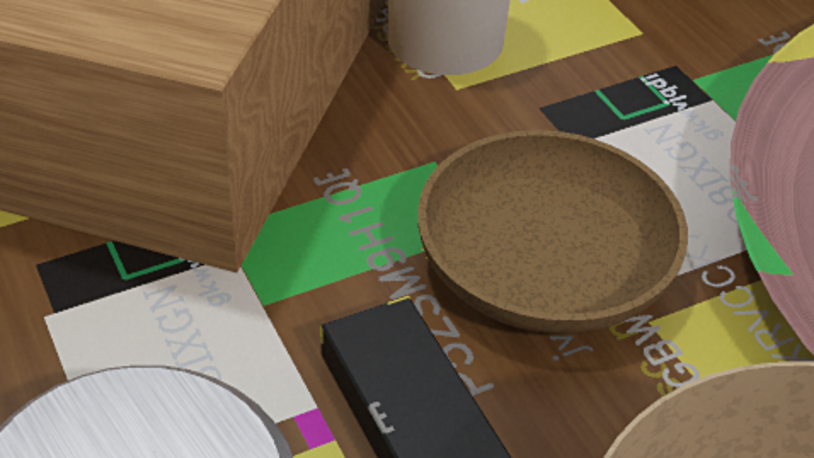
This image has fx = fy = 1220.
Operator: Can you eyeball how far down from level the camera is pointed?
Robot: 46 degrees
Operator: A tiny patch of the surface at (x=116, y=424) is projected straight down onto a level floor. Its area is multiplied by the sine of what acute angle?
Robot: 90 degrees
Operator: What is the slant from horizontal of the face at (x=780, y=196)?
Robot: 26 degrees
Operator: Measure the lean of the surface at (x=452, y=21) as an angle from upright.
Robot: 1 degree
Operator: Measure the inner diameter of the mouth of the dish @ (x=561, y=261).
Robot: 7.9 centimeters
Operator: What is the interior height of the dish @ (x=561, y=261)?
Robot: 1.4 centimeters
